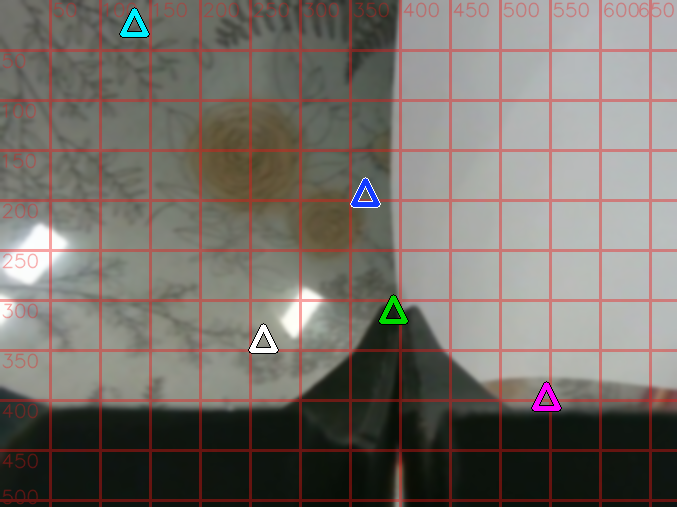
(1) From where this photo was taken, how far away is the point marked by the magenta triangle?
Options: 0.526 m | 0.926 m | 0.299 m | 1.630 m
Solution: 0.299 m
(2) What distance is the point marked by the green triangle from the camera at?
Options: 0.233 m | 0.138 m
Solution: 0.138 m
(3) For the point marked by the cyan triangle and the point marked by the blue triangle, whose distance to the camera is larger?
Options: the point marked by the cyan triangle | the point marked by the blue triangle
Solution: the point marked by the blue triangle
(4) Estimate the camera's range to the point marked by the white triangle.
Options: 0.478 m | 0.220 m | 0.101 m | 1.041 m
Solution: 0.220 m
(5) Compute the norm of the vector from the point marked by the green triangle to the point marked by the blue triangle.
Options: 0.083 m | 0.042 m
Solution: 0.083 m
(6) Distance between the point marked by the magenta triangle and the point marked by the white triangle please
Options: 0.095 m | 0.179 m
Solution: 0.179 m
